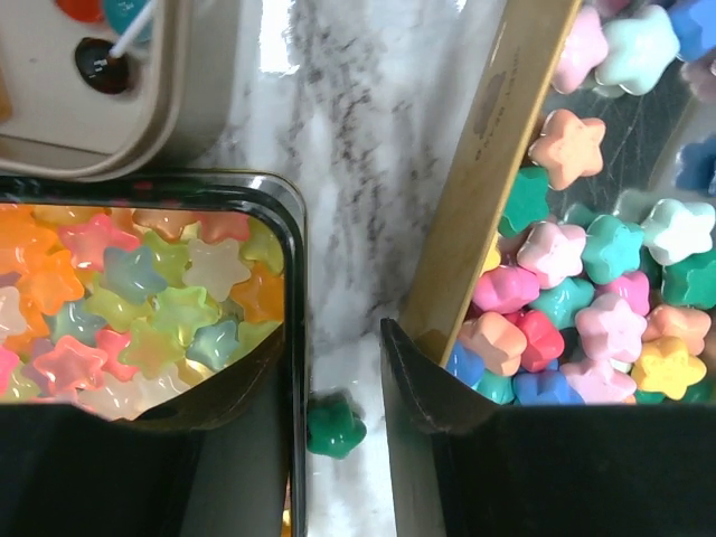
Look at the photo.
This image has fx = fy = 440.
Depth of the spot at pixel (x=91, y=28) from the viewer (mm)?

126

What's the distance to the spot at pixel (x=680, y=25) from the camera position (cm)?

13

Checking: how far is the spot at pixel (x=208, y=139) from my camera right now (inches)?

5

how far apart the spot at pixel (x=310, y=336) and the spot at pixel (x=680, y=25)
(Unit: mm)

153

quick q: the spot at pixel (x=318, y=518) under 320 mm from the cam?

yep

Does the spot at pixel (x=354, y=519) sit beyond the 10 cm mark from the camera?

yep

